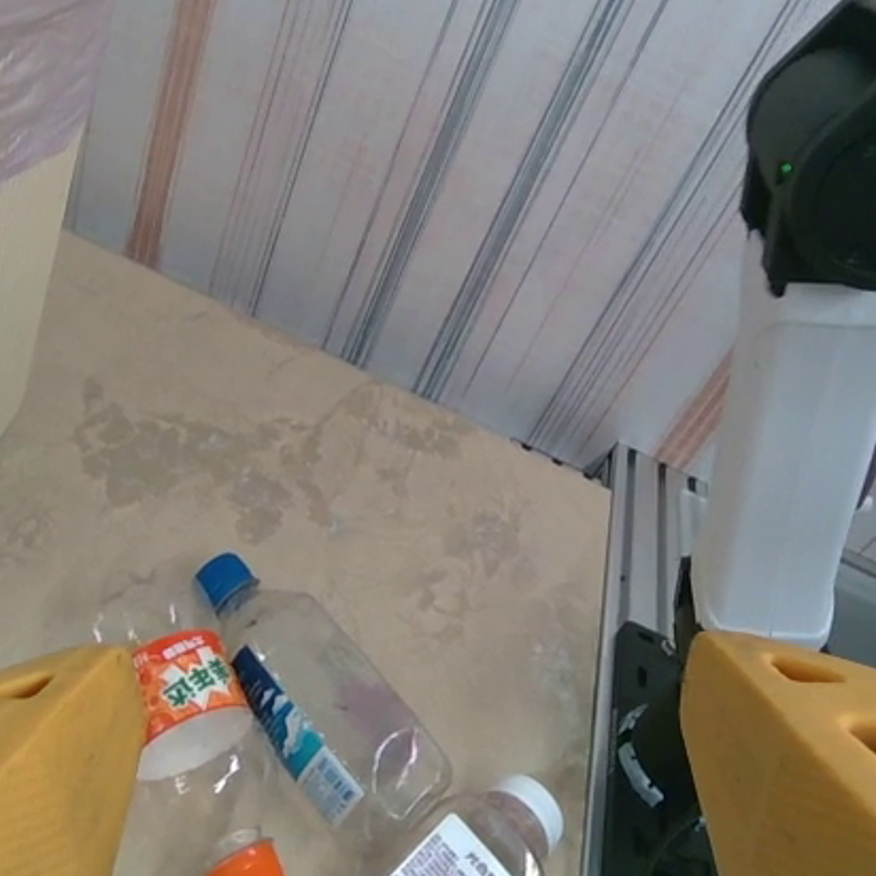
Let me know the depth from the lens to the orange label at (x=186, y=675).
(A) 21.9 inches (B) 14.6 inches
(B) 14.6 inches
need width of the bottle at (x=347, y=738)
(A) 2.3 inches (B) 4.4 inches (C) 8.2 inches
(A) 2.3 inches
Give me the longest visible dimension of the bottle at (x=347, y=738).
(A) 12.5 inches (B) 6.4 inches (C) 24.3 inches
(B) 6.4 inches
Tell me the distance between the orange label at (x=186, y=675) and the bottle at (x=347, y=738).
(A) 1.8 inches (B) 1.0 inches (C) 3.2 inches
(C) 3.2 inches
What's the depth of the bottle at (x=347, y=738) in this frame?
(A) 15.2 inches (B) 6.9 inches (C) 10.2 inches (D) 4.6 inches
(A) 15.2 inches
